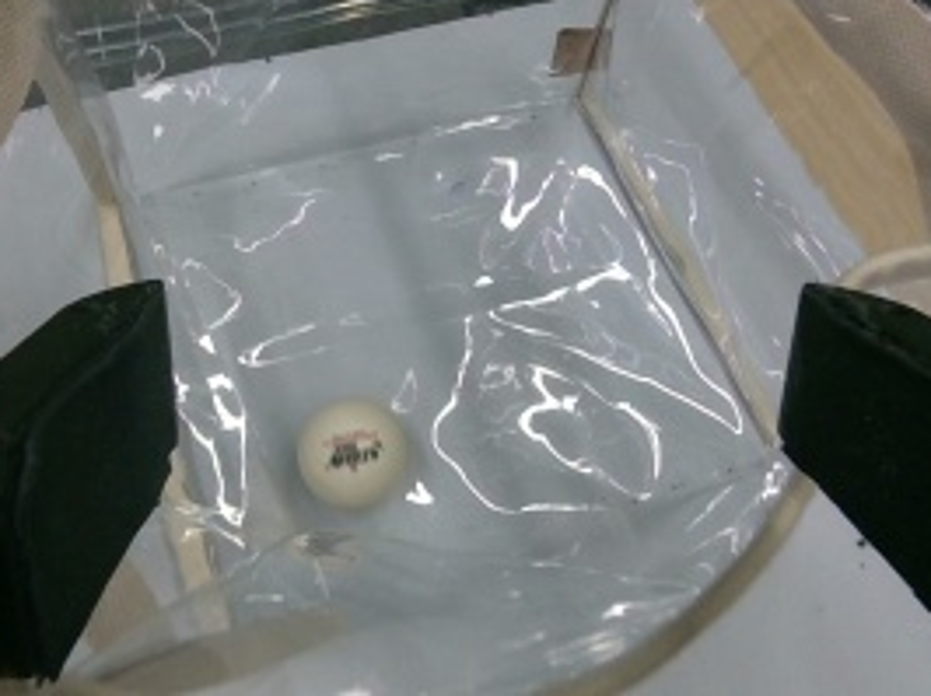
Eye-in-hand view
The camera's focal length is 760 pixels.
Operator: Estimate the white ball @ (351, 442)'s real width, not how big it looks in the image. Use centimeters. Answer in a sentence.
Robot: For the white ball @ (351, 442), the width is 4.2 centimeters.
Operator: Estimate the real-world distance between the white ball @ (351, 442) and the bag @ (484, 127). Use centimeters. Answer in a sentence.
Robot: The vector from the white ball @ (351, 442) to the bag @ (484, 127) has a length of 17.3 centimeters.
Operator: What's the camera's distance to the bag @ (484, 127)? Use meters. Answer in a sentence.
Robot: The z-distance from the camera to the bag @ (484, 127) is 0.382 meters.
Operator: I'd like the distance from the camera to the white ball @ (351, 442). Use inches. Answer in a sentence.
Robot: The white ball @ (351, 442) sits 11.9 inches from the camera.
